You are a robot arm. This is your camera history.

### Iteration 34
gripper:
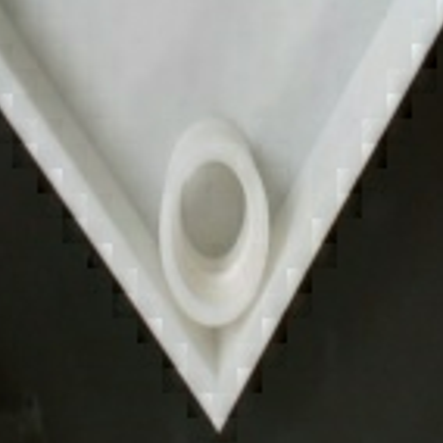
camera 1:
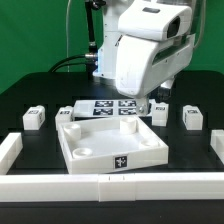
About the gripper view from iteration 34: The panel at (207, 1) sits 0.165 m from the camera.

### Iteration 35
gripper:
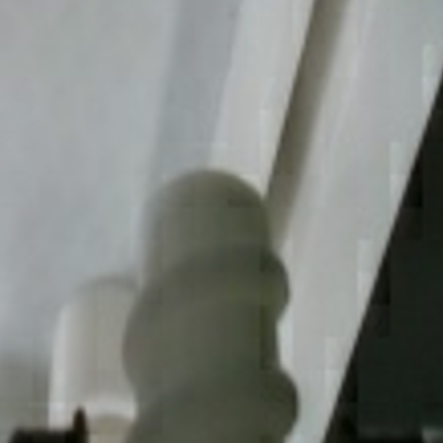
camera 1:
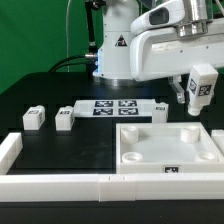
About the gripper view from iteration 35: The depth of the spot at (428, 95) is 0.151 m.
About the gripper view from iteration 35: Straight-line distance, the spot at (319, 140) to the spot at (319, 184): 0.006 m.
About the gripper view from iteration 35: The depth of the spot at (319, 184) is 0.156 m.
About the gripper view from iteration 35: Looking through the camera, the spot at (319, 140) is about 0.156 m away.
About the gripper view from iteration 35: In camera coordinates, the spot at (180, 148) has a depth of 0.176 m.
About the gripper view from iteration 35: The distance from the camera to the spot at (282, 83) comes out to 0.155 m.
